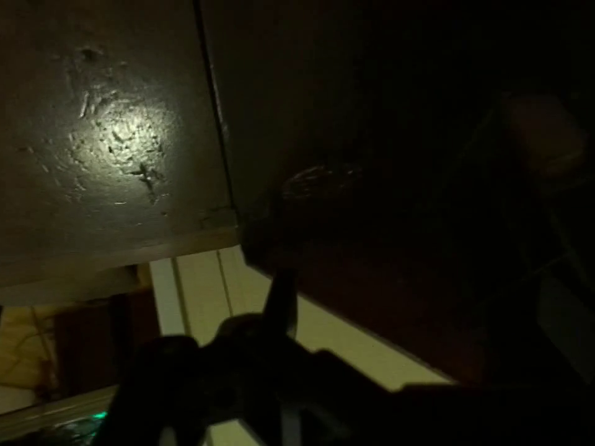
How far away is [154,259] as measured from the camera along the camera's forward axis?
0.509m

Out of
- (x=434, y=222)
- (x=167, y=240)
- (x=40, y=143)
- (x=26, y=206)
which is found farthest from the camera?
(x=434, y=222)

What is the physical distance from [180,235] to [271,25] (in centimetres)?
27.1

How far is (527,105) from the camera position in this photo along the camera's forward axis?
0.163m

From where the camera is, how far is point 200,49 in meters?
0.247

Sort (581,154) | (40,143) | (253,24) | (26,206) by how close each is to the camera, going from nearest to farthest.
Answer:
(581,154) → (253,24) → (40,143) → (26,206)

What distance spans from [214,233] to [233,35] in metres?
0.269

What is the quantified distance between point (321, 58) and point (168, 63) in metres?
0.088

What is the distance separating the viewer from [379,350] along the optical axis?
36.60 inches

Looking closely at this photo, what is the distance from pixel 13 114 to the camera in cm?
26.0

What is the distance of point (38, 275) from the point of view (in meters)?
0.473

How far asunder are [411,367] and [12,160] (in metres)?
0.818

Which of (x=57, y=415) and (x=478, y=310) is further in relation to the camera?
(x=57, y=415)

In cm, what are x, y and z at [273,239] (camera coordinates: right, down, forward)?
(-2.6, 1.9, 52.6)

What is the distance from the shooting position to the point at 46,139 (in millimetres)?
284

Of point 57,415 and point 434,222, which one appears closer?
point 434,222

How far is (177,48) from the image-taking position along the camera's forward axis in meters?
0.243

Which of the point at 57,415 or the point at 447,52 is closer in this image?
the point at 447,52

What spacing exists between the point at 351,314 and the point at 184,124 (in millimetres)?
293

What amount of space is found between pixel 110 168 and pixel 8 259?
170mm

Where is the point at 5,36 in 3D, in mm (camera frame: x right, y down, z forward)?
(-129, -83, 215)

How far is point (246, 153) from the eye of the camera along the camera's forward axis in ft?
1.158

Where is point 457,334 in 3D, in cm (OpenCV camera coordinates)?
(18.1, 12.7, 50.1)
